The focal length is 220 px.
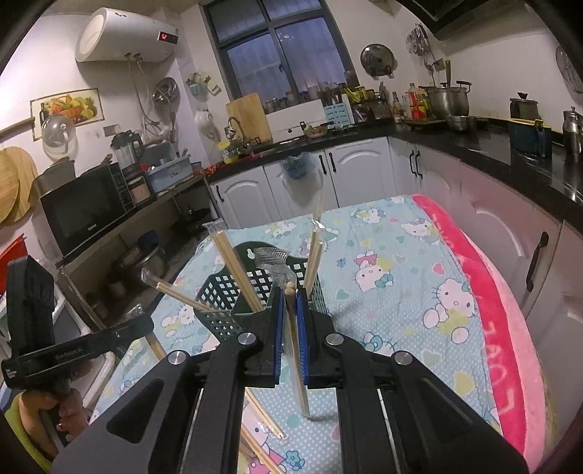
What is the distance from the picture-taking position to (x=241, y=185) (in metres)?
1.476

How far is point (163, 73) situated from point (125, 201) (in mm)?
1377

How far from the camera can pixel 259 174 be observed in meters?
1.418

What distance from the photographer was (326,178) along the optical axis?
1360 millimetres

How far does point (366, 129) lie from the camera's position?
1218mm

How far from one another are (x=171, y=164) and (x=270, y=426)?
141.2 centimetres

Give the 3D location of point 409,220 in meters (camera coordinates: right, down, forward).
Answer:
(0.304, -0.050, 0.511)

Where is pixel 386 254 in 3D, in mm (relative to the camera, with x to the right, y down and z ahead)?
(199, 31, 432)

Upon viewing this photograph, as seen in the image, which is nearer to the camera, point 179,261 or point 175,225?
point 179,261

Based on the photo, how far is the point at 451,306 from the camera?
264 mm

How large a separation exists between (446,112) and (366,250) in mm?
865

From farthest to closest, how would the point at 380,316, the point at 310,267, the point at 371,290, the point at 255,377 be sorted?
the point at 371,290 > the point at 380,316 > the point at 310,267 > the point at 255,377

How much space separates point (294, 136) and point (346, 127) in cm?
45.6

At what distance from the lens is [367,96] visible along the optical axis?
1407 millimetres

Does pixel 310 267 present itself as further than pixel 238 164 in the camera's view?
No

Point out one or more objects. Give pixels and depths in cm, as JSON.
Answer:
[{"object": "tablecloth", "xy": [401, 303], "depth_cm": 31.4}, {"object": "white cabinets", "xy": [364, 171], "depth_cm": 129.0}]

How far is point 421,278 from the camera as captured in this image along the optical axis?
34.0 centimetres

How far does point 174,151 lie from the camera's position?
54.70 inches
